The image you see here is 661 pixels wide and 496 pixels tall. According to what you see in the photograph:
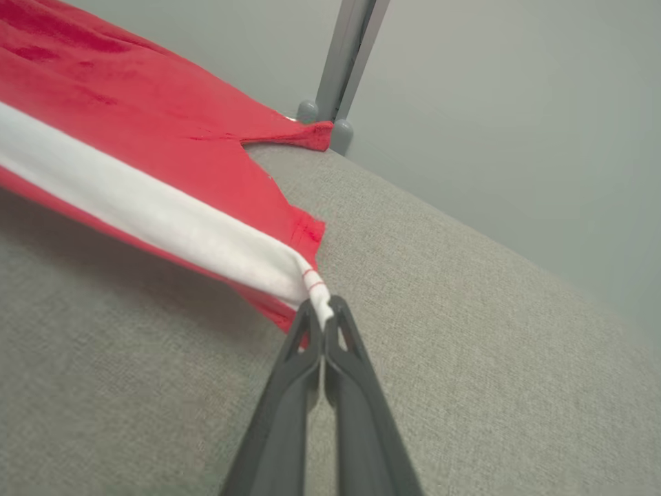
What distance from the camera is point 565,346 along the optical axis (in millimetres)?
242

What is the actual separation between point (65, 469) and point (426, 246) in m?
0.243

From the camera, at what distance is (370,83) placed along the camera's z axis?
560 millimetres

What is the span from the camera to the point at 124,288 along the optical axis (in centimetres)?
15.9

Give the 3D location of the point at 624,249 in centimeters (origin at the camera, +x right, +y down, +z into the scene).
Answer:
(45.3, 0.3, 53.3)

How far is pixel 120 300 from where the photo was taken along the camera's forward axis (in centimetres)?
15.5

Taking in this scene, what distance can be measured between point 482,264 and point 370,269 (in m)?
0.107

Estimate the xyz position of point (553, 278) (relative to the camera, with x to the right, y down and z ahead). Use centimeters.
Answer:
(19.6, 2.7, 30.3)

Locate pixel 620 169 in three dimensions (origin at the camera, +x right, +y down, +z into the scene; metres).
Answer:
(0.395, -0.107, 0.478)

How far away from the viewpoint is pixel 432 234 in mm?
279

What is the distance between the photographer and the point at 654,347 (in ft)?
0.940

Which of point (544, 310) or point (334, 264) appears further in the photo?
point (544, 310)

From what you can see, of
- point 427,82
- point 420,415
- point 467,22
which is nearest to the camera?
point 420,415

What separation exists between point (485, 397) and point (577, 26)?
18.06 inches

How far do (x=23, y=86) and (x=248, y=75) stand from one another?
0.485 metres

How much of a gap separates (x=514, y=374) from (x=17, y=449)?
24.7 cm

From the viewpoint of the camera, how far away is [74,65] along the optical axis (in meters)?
0.245

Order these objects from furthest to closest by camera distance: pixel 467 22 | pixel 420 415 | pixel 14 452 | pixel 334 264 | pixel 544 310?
pixel 467 22
pixel 544 310
pixel 334 264
pixel 420 415
pixel 14 452

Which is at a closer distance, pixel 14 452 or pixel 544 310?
pixel 14 452

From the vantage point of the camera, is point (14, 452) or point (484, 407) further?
point (484, 407)

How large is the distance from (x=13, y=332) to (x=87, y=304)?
0.096 ft

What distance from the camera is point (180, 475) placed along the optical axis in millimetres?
120

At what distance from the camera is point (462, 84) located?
0.505 m
